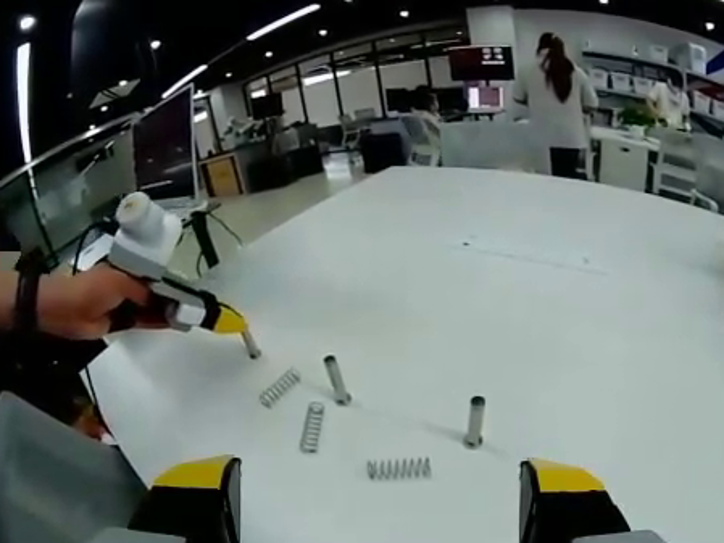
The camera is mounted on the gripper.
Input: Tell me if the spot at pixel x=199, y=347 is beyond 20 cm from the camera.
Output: yep
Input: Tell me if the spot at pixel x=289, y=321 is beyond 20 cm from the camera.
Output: yep
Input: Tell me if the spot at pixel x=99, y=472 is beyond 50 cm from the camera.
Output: nope
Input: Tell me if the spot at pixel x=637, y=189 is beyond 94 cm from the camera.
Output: yep
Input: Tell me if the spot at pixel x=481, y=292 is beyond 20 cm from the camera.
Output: yep
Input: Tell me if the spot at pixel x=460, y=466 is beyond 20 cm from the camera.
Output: yep
